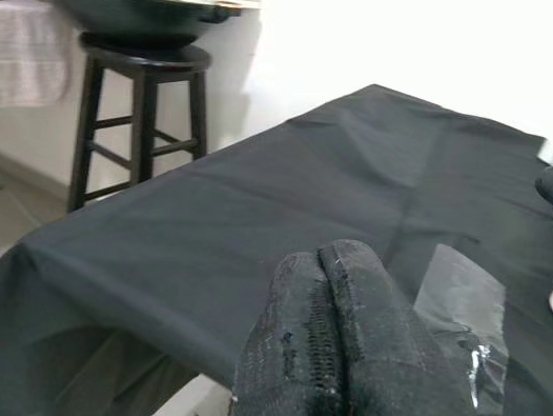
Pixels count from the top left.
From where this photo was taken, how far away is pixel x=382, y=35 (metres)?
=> 0.886
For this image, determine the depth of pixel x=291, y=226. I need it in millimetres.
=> 332
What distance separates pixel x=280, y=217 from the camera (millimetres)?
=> 342
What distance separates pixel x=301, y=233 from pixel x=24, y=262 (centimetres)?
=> 19.0
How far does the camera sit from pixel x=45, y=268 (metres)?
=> 0.271
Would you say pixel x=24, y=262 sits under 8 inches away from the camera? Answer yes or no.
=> no
